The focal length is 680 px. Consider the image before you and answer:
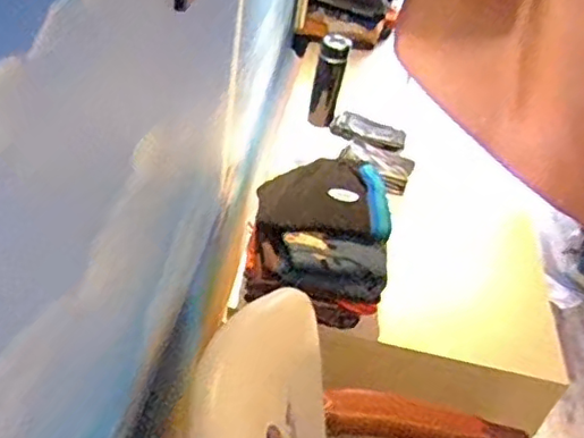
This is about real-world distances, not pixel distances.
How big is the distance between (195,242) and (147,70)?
11.70 inches

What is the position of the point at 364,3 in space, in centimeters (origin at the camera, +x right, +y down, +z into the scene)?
(20.3, -61.1, 197.5)

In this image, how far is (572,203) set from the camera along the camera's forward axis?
1.726 m

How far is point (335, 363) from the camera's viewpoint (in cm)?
123.2

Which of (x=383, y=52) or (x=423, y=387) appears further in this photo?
(x=383, y=52)

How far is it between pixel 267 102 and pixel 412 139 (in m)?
0.884

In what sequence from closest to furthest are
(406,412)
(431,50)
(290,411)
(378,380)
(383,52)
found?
(290,411), (406,412), (378,380), (431,50), (383,52)

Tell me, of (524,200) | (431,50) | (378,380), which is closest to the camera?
(378,380)

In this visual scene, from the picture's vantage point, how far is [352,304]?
1.179m

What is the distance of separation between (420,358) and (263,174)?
537 millimetres

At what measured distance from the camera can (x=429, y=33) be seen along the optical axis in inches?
59.27

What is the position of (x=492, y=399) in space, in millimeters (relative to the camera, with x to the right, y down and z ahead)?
(352, 321, 1244)

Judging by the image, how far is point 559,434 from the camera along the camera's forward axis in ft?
6.778

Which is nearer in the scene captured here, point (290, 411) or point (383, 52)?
point (290, 411)

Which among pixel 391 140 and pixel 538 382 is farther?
pixel 391 140

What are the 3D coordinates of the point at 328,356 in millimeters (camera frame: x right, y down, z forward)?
(64, 248, 1232)

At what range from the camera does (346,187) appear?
4.006ft

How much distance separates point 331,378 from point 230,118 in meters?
0.501

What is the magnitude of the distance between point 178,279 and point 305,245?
0.221 metres

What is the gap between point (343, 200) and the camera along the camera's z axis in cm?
121.6

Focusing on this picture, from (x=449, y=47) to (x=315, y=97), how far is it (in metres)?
0.310

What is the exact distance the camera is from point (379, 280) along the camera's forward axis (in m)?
1.151

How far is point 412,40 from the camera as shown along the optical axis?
62.65 inches
